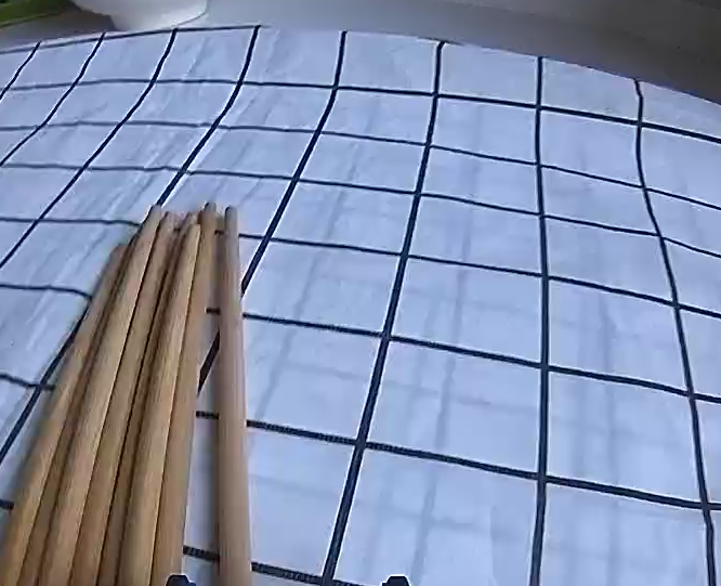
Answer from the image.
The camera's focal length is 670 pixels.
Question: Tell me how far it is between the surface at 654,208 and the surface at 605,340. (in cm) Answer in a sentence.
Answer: In the real scene, the surface at 654,208 and the surface at 605,340 are separated by 9.1 centimeters, point to point.

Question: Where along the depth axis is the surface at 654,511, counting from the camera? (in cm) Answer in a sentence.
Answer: Seen from the camera, the surface at 654,511 lies at a depth of 15.2 centimeters.

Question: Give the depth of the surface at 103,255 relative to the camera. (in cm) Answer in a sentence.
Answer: From the lens, the surface at 103,255 is about 22.1 centimeters away.

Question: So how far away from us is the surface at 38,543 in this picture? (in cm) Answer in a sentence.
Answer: The surface at 38,543 has a depth from the camera of 13.4 centimeters.

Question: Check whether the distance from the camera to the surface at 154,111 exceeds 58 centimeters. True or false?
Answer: false

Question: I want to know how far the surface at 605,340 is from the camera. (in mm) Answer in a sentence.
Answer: The surface at 605,340 lies at roughly 197 millimeters from the camera.

